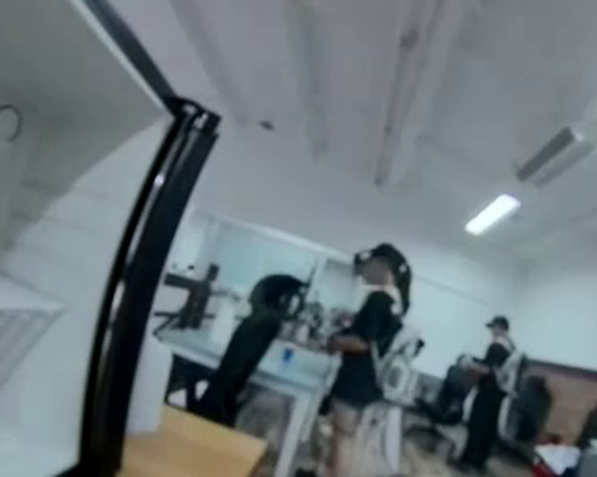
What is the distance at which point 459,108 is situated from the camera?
292.6 cm

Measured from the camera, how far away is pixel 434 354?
13.176 feet

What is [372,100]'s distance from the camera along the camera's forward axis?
3.51 meters

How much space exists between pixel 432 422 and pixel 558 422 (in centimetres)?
147.2

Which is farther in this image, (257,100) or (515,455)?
(257,100)

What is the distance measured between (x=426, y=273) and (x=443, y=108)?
2392mm

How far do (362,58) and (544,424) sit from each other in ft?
14.67

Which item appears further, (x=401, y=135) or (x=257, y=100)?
(x=257, y=100)

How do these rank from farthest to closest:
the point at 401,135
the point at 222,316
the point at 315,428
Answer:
the point at 401,135 → the point at 315,428 → the point at 222,316

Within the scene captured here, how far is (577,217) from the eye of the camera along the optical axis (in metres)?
2.76

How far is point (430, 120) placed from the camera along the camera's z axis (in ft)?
10.84

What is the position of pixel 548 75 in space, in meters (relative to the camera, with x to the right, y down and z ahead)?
(1.876, -1.495, 2.000)

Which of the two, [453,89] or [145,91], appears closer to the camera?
[145,91]

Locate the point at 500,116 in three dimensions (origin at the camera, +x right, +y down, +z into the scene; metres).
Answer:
(1.880, -1.328, 2.683)

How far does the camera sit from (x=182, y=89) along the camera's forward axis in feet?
14.21

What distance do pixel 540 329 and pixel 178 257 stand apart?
540.2cm

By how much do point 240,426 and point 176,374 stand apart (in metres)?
1.08

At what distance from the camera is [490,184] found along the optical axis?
3.62m

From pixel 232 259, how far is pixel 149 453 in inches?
177.24

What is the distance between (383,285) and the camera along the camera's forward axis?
154.2cm

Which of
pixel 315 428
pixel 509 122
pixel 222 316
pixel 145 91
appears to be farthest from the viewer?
pixel 509 122

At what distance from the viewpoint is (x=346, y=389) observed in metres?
1.37

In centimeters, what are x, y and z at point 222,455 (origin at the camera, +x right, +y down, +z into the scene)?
(-16.1, 37.5, 48.3)
